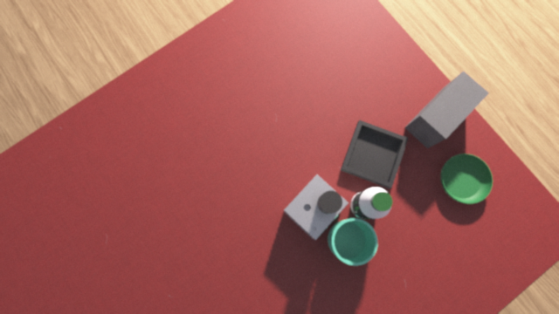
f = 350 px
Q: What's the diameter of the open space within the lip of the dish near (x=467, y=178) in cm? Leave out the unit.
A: 8.8
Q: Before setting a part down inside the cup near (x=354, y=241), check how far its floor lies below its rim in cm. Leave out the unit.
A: 5.8
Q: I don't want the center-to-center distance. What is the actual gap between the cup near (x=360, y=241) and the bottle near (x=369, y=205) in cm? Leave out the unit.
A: 0.8
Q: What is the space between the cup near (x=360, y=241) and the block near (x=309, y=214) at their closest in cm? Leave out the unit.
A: 1.0
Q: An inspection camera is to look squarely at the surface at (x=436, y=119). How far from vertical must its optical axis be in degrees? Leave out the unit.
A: 0
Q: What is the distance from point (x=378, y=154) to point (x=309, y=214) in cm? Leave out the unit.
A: 18.5
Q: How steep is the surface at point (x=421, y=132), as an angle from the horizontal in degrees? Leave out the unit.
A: 90
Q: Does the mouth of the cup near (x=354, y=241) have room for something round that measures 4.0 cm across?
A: Yes
